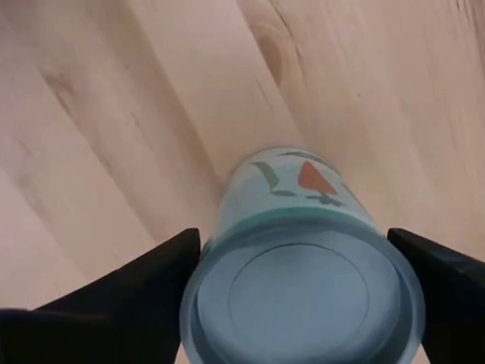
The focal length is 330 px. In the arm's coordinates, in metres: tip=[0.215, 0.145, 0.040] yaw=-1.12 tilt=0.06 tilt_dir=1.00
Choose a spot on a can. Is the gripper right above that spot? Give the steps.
Can: at (302, 294)
Going straight down, the gripper lands at: (298, 240)
Gap right in the image ≈ -0.001 m
Gap up in the image ≈ -0.004 m
Image right, in the arm's axes = (cos(yaw), sin(yaw)) = (cos(-1.12), sin(-1.12)) = (0.436, -0.900)
Image up, in the arm's axes = (-sin(yaw), cos(yaw)) = (0.900, 0.436)
Move = gap right × image right + gap up × image up = -0.001 × (0.436, -0.900) + (-0.004) × (0.900, 0.436) = (-0.004, -0.001) m
Target = tip + move = (0.215, 0.145) + (-0.004, -0.001) = (0.211, 0.144) m
Distance to move = √((-0.004)² + (-0.001)²) = 0.004 m
Lined up (within 0.02 m)? 0.004 < 0.02, so yes
